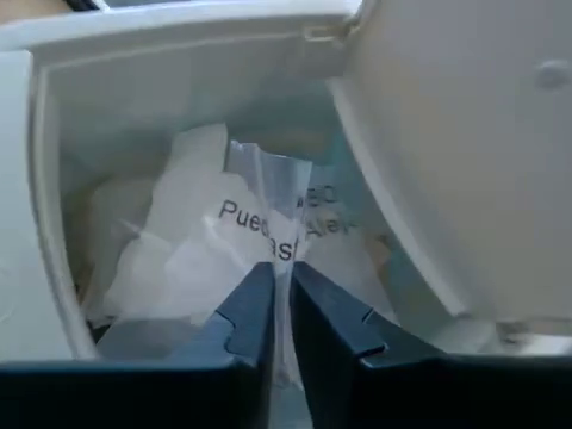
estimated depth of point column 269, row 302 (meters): 0.079
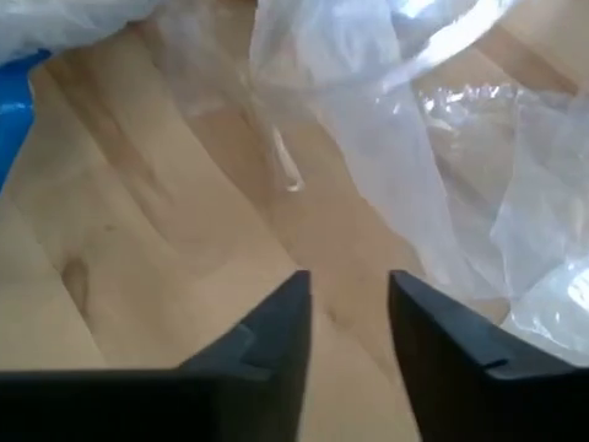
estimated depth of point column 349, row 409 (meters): 0.157
